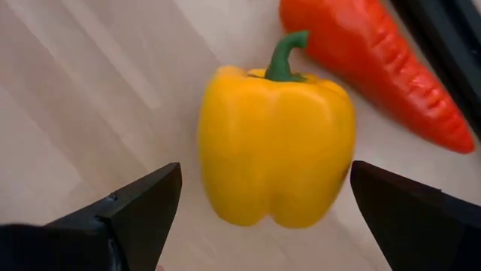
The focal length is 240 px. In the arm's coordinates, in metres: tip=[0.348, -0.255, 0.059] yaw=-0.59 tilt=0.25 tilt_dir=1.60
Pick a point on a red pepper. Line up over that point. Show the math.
Red pepper: pixel (376, 68)
Going straight down, the gripper lands at: (263, 178)
Gap right in the image ≈ 0.053 m
Gap up in the image ≈ 0.051 m
Image right, in the arm's axes = (cos(yaw), sin(yaw)) = (cos(-0.59), sin(-0.59)) = (0.831, -0.556)
Image up, in the arm's axes = (-sin(yaw), cos(yaw)) = (0.556, 0.831)
Move = gap right * image right + gap up * image up = 0.053 * (0.831, -0.556) + 0.051 * (0.556, 0.831) = (0.072, 0.013) m
Target = tip + move = (0.348, -0.255) + (0.072, 0.013) = (0.420, -0.242) m
Distance to move = sqrt(0.072^2 + 0.013^2) = 0.073 m
Lined up before moving (within 0.02 m)? 0.073 >= 0.02, so no
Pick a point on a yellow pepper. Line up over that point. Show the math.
Yellow pepper: pixel (276, 145)
Going straight down, the gripper lands at: (263, 178)
Gap right in the image ≈ 0.005 m
Gap up in the image ≈ 0.018 m
Image right, in the arm's axes = (cos(yaw), sin(yaw)) = (cos(-0.59), sin(-0.59)) = (0.831, -0.556)
Image up, in the arm's axes = (-sin(yaw), cos(yaw)) = (0.556, 0.831)
Move = gap right * image right + gap up * image up = 0.005 * (0.831, -0.556) + 0.018 * (0.556, 0.831) = (0.014, 0.012) m
Target = tip + move = (0.348, -0.255) + (0.014, 0.012) = (0.362, -0.243) m
Distance to move = sqrt(0.014^2 + 0.012^2) = 0.018 m
Lined up before moving (within 0.02 m)? 0.018 < 0.02, so yes
